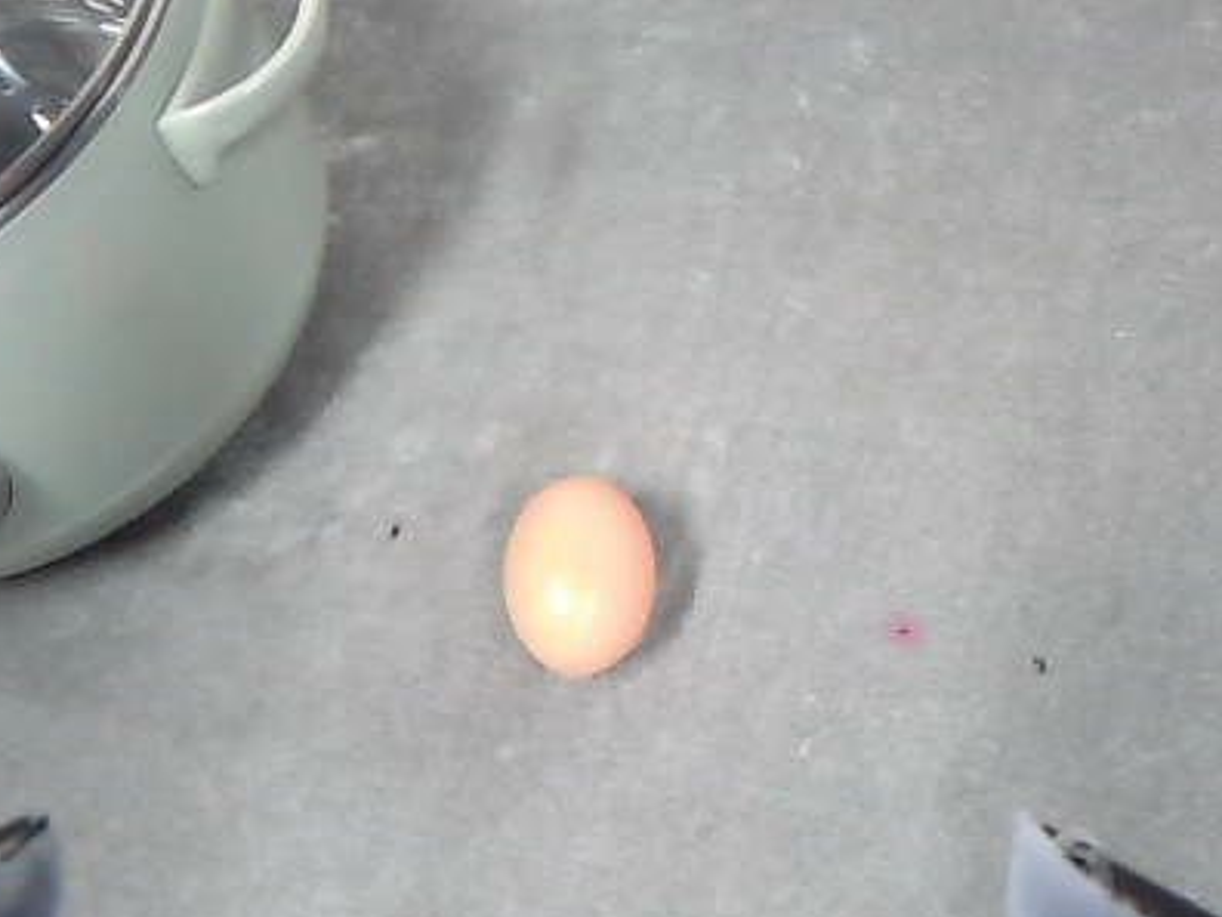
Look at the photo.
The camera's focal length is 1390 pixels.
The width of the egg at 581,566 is 42 mm.
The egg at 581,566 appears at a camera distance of 374 mm.
